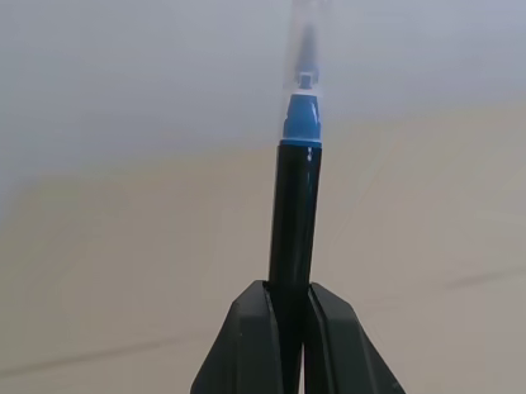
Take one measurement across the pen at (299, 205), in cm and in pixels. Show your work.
Real size ≈ 1.0 cm
Edge pixels: (274, 204), (315, 207)
Apparent size = sqrt((315 - 274)^2 + (207 - 204)^2) = 41 px
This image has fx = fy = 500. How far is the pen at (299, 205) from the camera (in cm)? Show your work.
Depth = focal length * real size / apparent size = 500 * 1.0 / 41 = 12.2 cm
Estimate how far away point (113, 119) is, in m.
0.889
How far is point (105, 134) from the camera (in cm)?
89.7
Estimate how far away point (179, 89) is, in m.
0.881
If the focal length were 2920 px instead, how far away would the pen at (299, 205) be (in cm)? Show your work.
Depth = focal length * real size / apparent size = 2920 * 1.0 / 41 = 71.2 cm
